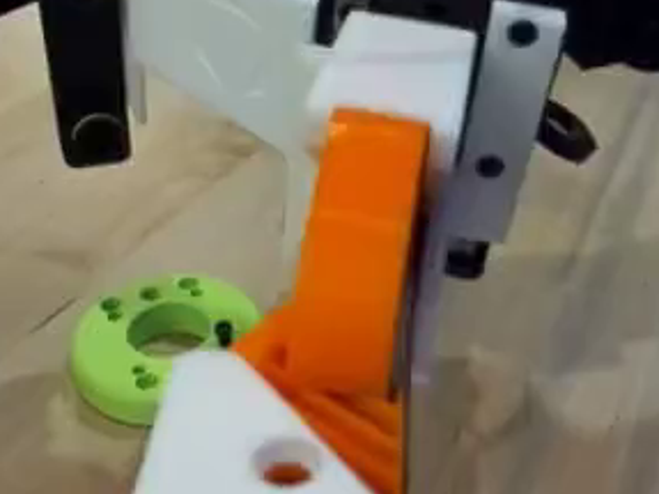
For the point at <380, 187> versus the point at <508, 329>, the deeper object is the point at <508, 329>.
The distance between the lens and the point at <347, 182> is 15.5 cm.
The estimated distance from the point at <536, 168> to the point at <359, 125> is 43.1 cm.
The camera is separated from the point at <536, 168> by 56.8 cm.
